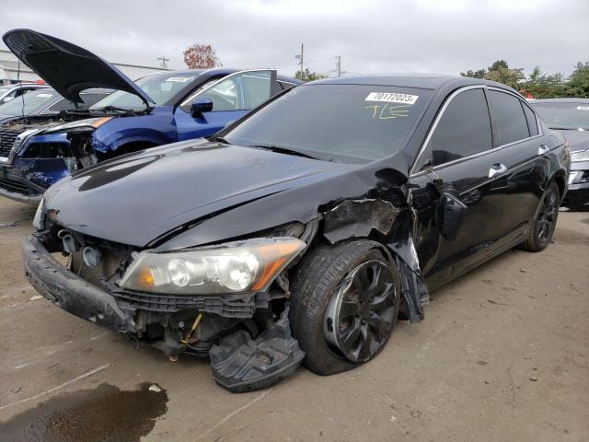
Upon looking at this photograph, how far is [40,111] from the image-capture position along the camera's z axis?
771cm

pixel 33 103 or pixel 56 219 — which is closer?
pixel 56 219

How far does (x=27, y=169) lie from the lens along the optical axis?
4.99 metres

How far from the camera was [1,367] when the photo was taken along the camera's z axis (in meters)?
2.58

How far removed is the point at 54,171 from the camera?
5008mm

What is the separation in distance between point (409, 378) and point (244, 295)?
3.58ft

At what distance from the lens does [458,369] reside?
265cm

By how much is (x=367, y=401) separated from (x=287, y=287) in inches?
26.8

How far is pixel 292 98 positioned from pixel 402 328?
1.85 m

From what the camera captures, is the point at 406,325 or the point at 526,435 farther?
the point at 406,325

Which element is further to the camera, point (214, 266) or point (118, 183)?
point (118, 183)

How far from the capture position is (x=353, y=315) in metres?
2.47

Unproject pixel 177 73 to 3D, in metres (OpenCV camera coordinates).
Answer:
(-1.50, -1.89, 6.28)

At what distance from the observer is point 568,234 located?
5590mm

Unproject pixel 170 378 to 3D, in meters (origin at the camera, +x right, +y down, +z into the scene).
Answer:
(-0.62, 0.79, 2.46)

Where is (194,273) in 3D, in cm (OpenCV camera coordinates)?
(-40, 21, 197)

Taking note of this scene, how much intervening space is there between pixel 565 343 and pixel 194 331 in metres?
2.28

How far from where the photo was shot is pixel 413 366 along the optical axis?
8.71 ft

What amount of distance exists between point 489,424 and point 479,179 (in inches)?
64.5

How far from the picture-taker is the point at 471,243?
3.34 m

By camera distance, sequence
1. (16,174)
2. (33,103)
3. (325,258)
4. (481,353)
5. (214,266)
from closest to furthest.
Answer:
(214,266) < (325,258) < (481,353) < (16,174) < (33,103)

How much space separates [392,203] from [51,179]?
384cm

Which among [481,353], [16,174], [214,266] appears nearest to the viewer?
[214,266]
